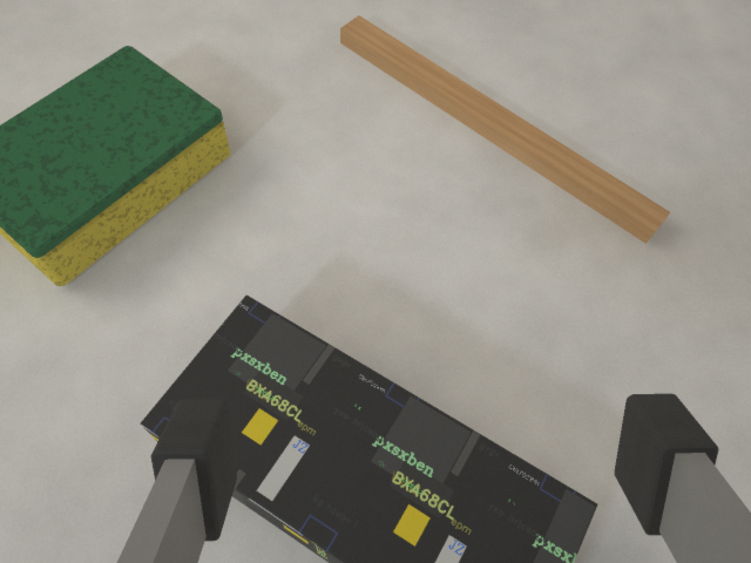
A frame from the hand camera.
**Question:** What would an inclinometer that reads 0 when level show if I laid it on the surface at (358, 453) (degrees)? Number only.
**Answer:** 0

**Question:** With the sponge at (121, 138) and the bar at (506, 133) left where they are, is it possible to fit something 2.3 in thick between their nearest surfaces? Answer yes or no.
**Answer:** yes

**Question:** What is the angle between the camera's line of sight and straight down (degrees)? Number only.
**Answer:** 29

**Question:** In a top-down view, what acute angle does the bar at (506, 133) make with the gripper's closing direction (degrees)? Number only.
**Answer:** 42

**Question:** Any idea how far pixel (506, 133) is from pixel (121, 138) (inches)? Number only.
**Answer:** 7.1

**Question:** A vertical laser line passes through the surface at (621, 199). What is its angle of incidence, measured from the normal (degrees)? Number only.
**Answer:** 0

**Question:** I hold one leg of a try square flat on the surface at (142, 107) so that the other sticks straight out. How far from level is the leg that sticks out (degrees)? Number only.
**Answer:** 90

